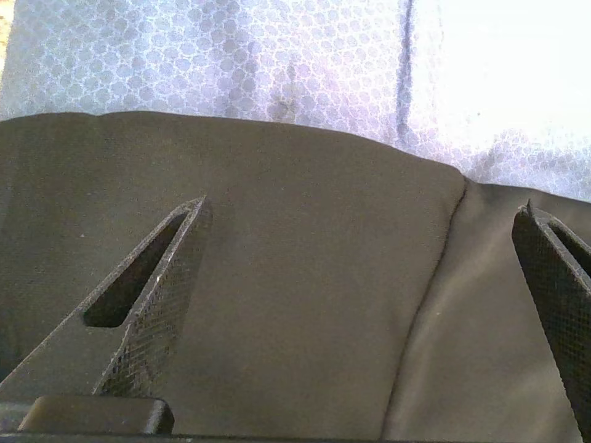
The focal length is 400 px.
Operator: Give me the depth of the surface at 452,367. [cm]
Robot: 20.6 cm
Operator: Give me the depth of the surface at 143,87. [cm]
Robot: 18.8 cm
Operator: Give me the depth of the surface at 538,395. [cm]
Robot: 21.1 cm
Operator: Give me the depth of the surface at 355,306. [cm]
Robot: 19.5 cm
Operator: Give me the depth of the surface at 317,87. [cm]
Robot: 20.7 cm
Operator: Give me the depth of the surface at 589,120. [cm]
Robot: 26.4 cm
